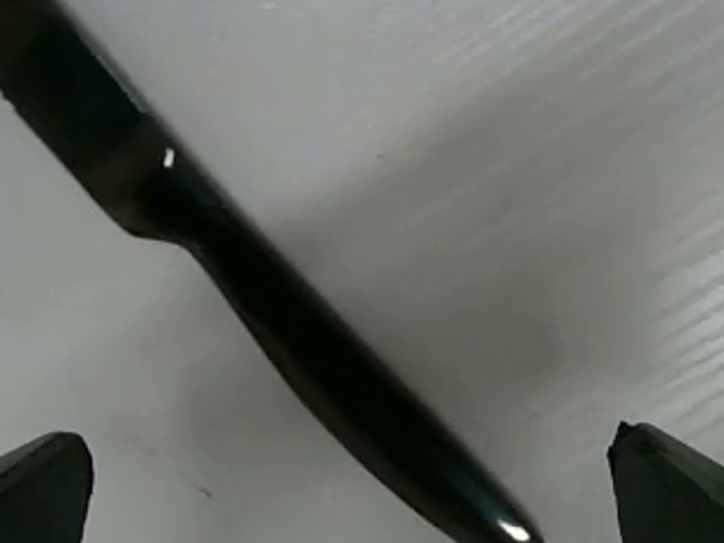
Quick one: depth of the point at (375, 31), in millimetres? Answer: About 156 mm from the camera.
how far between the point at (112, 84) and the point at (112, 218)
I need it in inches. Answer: Best guess: 1.0 in.
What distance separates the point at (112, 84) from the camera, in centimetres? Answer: About 16.3 cm.
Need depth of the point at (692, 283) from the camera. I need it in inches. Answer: I'd estimate 6.4 in.
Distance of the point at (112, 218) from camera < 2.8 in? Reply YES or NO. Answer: NO
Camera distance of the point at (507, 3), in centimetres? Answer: The depth is 15.2 cm.
